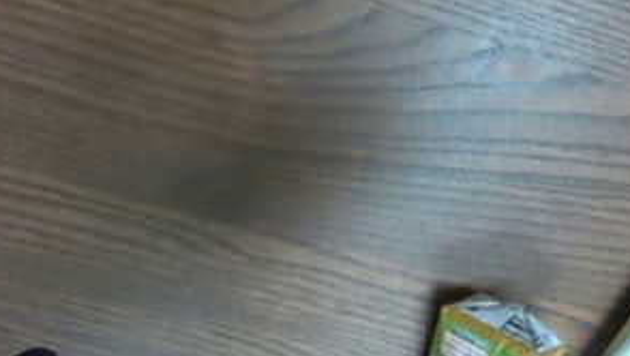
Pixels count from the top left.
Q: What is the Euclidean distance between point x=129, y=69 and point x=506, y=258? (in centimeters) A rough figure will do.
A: 21 cm
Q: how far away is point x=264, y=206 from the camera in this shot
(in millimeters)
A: 352 mm
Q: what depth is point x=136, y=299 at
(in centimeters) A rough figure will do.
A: 36 cm
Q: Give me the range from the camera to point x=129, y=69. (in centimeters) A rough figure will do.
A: 34 cm
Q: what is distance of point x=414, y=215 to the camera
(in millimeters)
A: 352 mm
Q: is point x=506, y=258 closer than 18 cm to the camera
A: Nope
